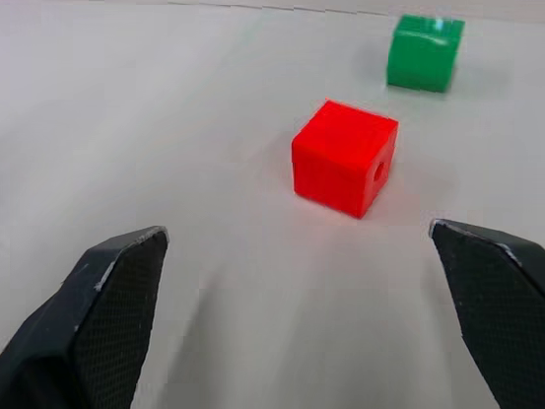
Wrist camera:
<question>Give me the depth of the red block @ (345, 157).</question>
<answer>From the viewpoint of this photo, the red block @ (345, 157) is 13.5 cm away.</answer>
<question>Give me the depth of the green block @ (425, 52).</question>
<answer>From the viewpoint of this photo, the green block @ (425, 52) is 18.3 cm away.</answer>
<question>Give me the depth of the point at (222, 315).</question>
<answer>From the viewpoint of this photo, the point at (222, 315) is 12.6 cm away.</answer>
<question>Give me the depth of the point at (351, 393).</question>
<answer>From the viewpoint of this photo, the point at (351, 393) is 10.3 cm away.</answer>
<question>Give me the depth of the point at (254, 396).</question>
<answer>From the viewpoint of this photo, the point at (254, 396) is 10.7 cm away.</answer>
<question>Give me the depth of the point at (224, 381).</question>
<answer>From the viewpoint of this photo, the point at (224, 381) is 11.1 cm away.</answer>
